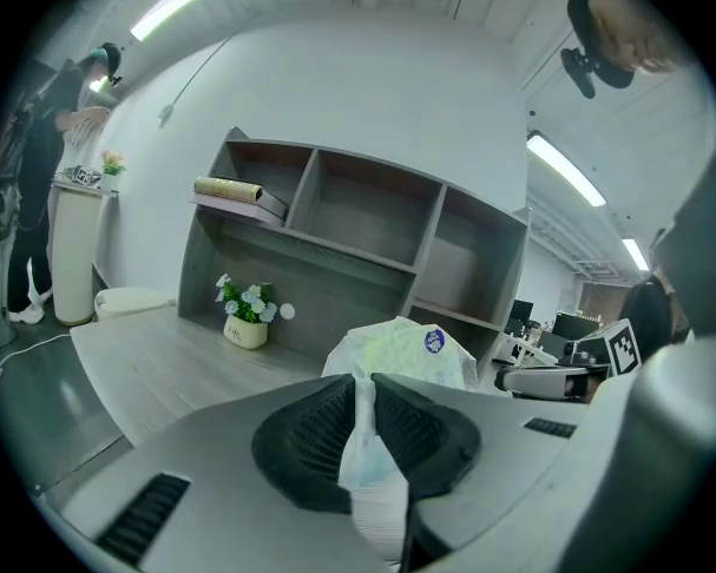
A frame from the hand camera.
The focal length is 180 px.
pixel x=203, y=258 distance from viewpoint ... 47 centimetres.
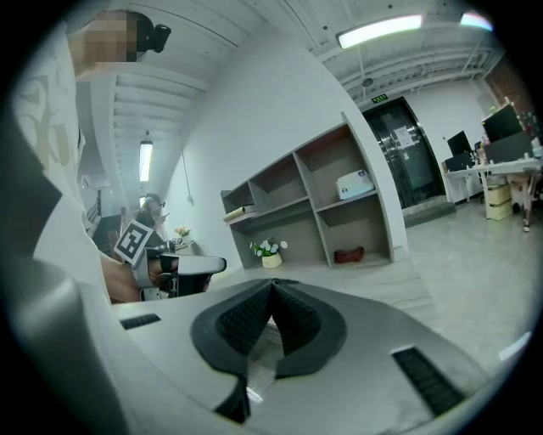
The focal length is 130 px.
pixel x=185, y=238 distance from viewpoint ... 162 centimetres.
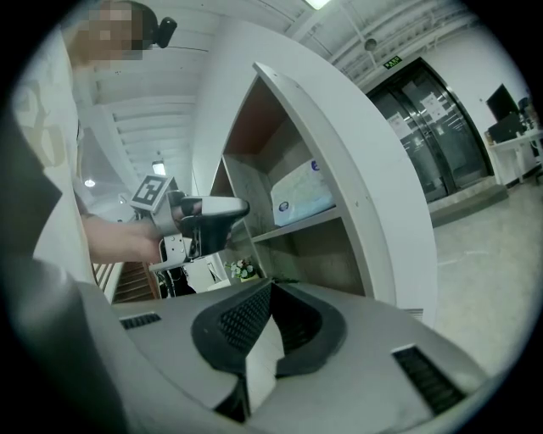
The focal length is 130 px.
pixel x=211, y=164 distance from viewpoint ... 97 centimetres.
